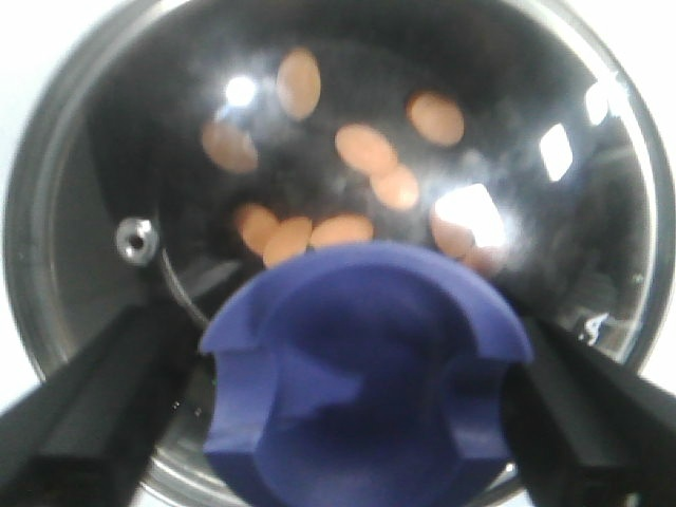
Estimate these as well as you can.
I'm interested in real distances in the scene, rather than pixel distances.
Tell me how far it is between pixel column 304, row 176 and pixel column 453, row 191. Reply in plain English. 6.2 centimeters
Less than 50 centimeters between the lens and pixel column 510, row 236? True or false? true
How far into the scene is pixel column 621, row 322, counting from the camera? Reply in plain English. About 18.2 centimeters from the camera.
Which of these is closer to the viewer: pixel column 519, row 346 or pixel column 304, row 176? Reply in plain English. Pixel column 519, row 346.
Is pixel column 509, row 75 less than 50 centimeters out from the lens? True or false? true
